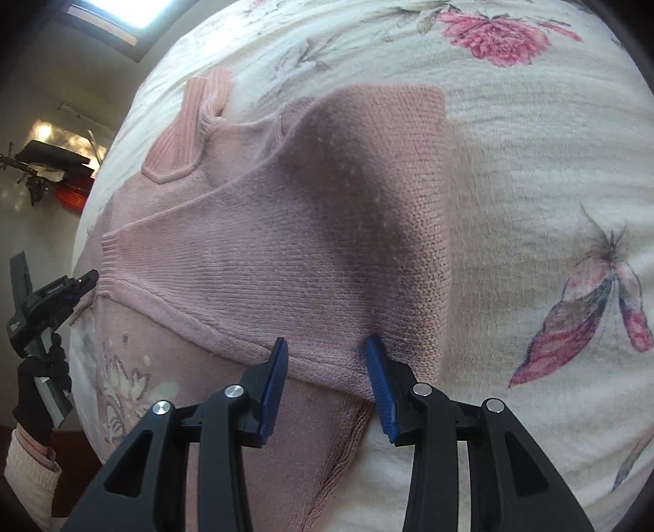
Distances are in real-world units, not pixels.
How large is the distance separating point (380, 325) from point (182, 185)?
23.7 cm

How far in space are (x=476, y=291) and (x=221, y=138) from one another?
0.756ft

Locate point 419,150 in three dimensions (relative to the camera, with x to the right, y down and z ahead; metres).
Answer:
(0.037, -0.051, 0.087)

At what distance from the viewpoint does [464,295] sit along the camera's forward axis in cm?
9.2

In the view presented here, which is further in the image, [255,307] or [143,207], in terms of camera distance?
[143,207]

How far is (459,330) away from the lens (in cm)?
9.2

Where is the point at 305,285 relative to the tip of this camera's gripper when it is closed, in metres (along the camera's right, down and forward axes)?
(-0.013, -0.033, 0.002)

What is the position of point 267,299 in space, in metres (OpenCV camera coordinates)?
(-0.035, 0.012, 0.143)

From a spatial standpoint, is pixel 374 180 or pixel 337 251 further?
pixel 337 251

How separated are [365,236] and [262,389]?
0.245ft

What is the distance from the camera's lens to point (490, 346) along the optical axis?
0.277 feet

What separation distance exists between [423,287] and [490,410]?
0.181 ft

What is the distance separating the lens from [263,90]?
0.184m

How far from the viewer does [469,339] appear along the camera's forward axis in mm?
89

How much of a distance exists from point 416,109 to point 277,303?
0.399ft

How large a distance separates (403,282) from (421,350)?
0.100ft

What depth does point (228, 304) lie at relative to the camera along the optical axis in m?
0.159

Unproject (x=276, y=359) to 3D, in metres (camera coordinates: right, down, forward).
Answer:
(-0.022, 0.034, 0.099)

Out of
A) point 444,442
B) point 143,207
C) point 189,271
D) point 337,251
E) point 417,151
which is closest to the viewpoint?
point 444,442

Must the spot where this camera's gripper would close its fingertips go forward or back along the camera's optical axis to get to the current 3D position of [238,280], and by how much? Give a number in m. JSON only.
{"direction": "forward", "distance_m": 0.026}

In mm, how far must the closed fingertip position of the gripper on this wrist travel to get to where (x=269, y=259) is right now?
61

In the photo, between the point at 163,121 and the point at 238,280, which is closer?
the point at 238,280

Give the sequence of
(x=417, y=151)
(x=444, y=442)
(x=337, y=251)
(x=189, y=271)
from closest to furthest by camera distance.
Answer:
(x=444, y=442) → (x=417, y=151) → (x=337, y=251) → (x=189, y=271)

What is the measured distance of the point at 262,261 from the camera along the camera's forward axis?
0.147 metres

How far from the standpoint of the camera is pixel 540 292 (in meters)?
0.074

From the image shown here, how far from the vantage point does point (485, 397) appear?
0.084m

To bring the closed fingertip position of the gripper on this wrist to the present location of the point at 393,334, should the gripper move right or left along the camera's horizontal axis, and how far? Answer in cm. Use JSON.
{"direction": "right", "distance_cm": 2.8}
